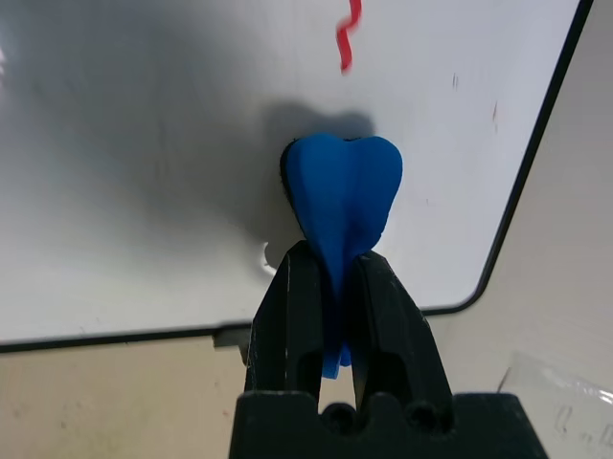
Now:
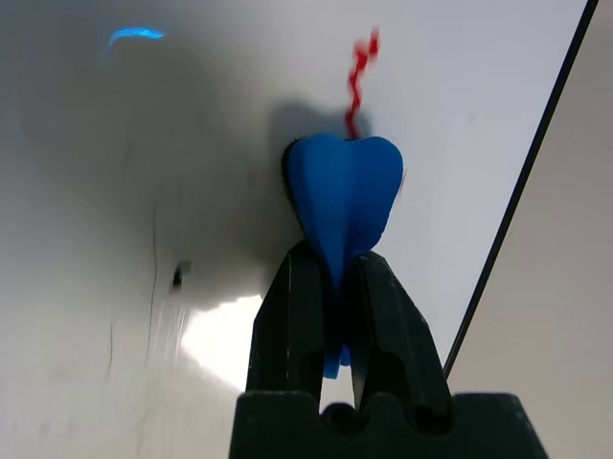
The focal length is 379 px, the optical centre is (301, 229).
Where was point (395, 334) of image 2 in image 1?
on the gripper
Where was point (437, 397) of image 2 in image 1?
on the gripper
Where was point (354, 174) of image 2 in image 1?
moved
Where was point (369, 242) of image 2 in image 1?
on the gripper
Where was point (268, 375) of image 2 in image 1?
on the gripper
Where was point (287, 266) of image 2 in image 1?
on the gripper
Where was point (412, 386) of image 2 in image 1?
on the gripper
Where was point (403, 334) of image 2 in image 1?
on the gripper
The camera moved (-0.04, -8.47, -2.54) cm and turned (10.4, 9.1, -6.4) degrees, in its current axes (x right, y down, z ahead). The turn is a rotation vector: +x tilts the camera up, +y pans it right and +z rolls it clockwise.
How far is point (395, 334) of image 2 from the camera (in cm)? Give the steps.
In image 1: it moves with the camera, so can't triangulate
Depth by eye ≈ 8.1 cm
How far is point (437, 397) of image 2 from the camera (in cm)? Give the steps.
In image 1: it moves with the camera, so can't triangulate
Depth by eye ≈ 6.9 cm
